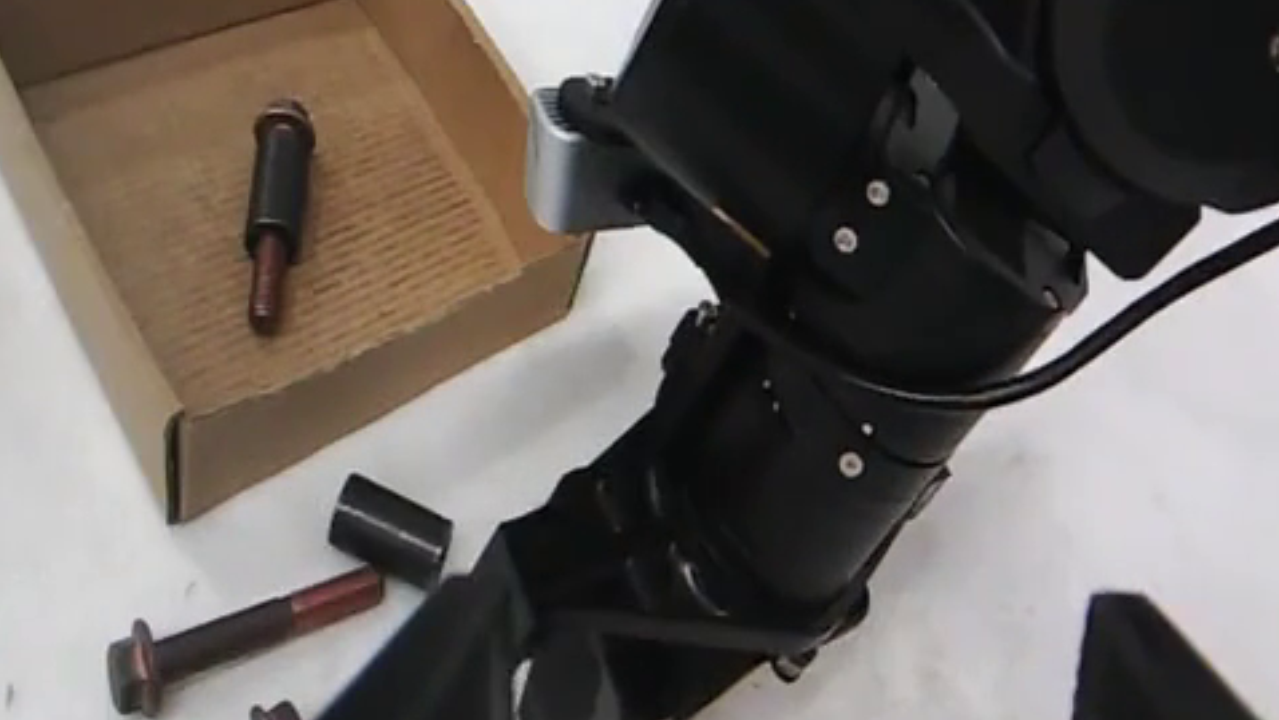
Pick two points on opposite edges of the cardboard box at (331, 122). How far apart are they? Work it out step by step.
Actual span ≈ 14.4 cm
Edges: (43, 260), (490, 47)
Apparent span = √((490 - 43)² + (260 - 47)²) = 495 px
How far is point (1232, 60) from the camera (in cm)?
22.6
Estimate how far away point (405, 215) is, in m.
0.43
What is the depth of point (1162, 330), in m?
0.51
